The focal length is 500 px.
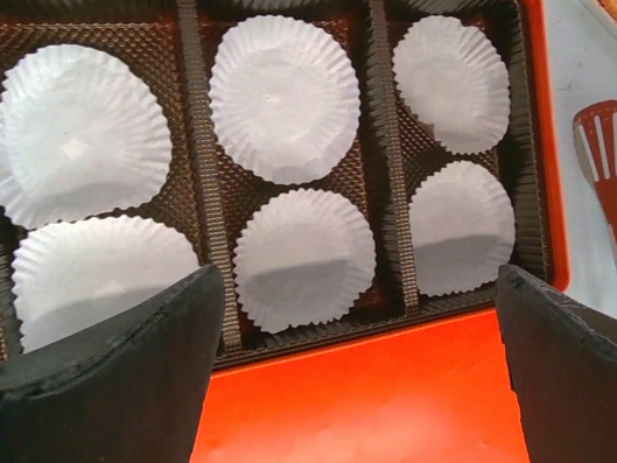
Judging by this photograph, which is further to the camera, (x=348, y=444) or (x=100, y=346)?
(x=348, y=444)

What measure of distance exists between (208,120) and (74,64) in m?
0.080

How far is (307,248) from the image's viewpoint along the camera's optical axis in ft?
1.026

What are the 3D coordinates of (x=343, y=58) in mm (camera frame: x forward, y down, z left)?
(297, -104, -22)

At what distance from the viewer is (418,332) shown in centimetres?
34.2

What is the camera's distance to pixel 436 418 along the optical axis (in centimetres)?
34.9

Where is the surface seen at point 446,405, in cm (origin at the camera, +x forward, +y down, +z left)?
(35.0, 12.3, -9.8)

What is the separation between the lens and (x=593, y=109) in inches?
14.44

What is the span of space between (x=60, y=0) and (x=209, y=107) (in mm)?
87

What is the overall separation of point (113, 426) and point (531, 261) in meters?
0.302

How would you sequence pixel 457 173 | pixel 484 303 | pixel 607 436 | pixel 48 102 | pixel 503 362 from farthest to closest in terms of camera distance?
pixel 503 362
pixel 457 173
pixel 484 303
pixel 48 102
pixel 607 436

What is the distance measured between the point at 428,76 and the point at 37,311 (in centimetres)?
26.9

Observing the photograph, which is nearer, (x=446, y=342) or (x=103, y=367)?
(x=103, y=367)

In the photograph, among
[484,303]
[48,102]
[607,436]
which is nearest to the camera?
[607,436]

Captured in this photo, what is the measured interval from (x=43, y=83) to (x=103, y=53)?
33 millimetres

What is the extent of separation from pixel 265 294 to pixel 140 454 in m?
0.207

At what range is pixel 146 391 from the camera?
0.331ft

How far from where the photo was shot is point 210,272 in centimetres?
14.3

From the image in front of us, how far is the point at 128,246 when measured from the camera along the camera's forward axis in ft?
0.937

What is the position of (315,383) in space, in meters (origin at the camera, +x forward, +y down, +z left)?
(0.326, 0.097, -0.006)

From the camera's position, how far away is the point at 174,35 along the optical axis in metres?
0.286

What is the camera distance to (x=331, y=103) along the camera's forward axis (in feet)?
1.006

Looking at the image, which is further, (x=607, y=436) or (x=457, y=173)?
(x=457, y=173)
